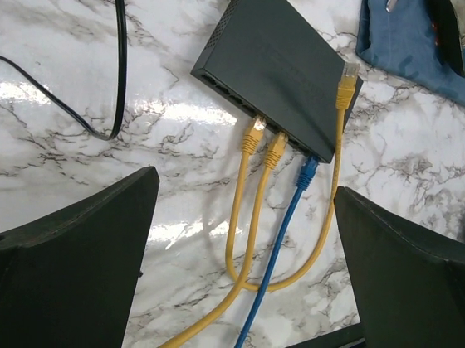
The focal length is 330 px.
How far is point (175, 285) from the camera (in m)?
0.263
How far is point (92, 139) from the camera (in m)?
0.223
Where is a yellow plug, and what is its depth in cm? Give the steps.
Location: (348, 83)
Edge pixels: (342, 109), (351, 63)
Size in pixels = √((351 − 342)² + (109 − 63)²) = 47 px
True size ≈ 4.0 cm
Distance from the camera = focal length × true size / size in pixels = 330 × 4.0 / 47 = 28.1 cm
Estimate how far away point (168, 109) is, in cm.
25.2
